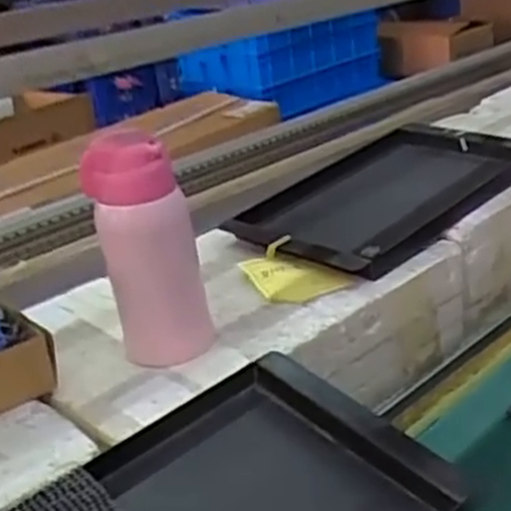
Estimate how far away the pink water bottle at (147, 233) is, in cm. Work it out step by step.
Edge pixels: (117, 130), (178, 364)
Actual span ≈ 20.9 cm
Span in pixels = sqrt((178 - 117)^2 + (364 - 130)^2) = 242 px
Focal length ≈ 790 px
Distance = focal length * actual span / span in pixels = 790 * 20.9 / 242 = 68.2 cm
